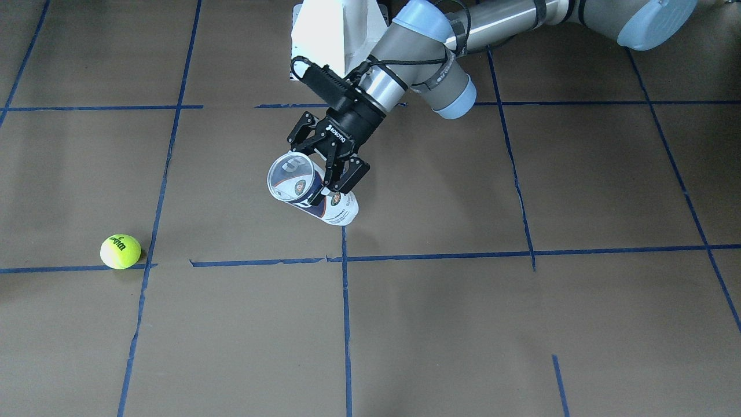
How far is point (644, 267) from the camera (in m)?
0.854
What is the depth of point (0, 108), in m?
0.940
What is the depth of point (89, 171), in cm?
88.7
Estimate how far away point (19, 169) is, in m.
0.882
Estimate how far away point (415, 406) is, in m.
0.726
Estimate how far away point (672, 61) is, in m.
1.116
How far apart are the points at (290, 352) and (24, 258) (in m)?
0.579
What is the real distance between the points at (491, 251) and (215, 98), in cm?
75.0
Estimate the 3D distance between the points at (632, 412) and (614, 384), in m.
0.052
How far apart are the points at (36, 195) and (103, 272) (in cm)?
24.5
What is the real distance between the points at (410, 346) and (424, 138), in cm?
48.4
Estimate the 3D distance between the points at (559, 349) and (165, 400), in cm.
74.2
